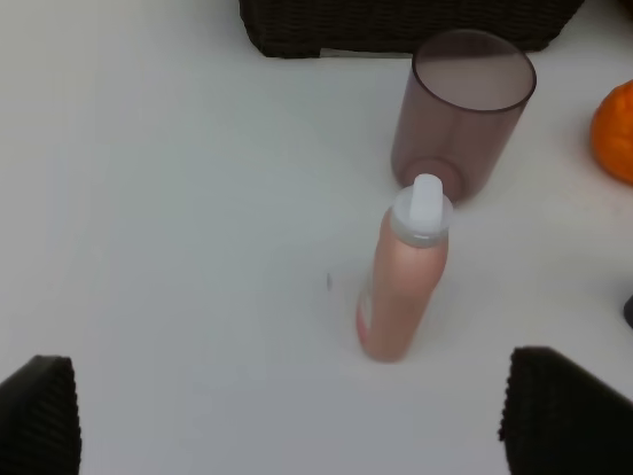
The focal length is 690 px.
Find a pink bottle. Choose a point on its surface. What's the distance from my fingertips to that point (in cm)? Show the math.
Where the fingertips would meet: at (291, 373), depth ~ 12.4 cm
Pink bottle: at (409, 262), depth ~ 32.9 cm
Forward = object depth - fingertip depth = 32.9 - 12.4 = 20.5 cm
Right of the fingertips ~ 6.2 cm
Down from the fingertips ~ -0.3 cm
Straight-line distance = sqrt(forward**2 + right**2 + down**2) = sqrt(20.5**2 + 6.2**2 + (-0.3)**2) = 21.4 cm
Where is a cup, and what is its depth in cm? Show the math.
Location: (470, 85)
Edge pixels: (403, 96), (512, 129)
Span in pixels = sqrt((512 - 403)**2 + (129 - 96)**2) = 114 px
Physical span ~ 6.5 cm
Depth = focal length * physical span / span in pixels = 690 * 6.5 / 114 = 39.3 cm
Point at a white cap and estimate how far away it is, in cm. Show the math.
Location: (422, 210)
Edge pixels: (409, 187), (442, 233)
Span in pixels = sqrt((442 - 409)**2 + (233 - 187)**2) = 57 px
Physical span ~ 2.6 cm
Depth = focal length * physical span / span in pixels = 690 * 2.6 / 57 = 31.5 cm
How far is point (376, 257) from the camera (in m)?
0.350
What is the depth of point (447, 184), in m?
0.443
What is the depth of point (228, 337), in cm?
40.2
